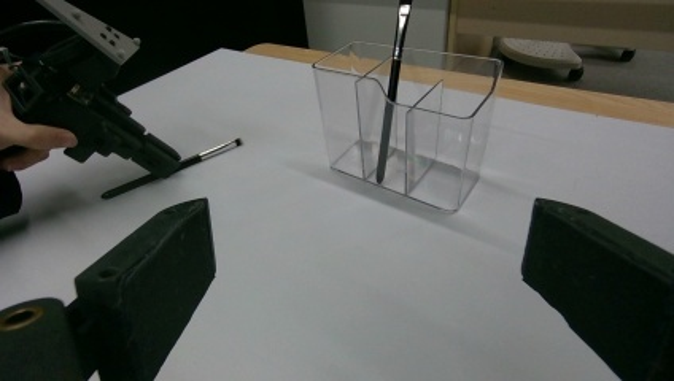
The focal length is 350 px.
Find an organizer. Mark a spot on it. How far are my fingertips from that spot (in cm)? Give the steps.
Where the fingertips would meet: pixel (363, 210), depth ≈ 11.2 cm
Organizer: pixel (447, 119), depth ≈ 22.0 cm
Ahead = object depth − fingertip depth = 22.0 − 11.2 = 10.8 cm
Right of the fingertips ≈ 6.2 cm
Down from the fingertips ≈ -5.2 cm
Distance = √(ahead² + right² + down²) = √(10.8² + 6.2² + (-5.2)²) = 13.5 cm
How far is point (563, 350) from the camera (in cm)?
18.5
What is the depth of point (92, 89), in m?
0.282
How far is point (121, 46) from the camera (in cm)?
27.5
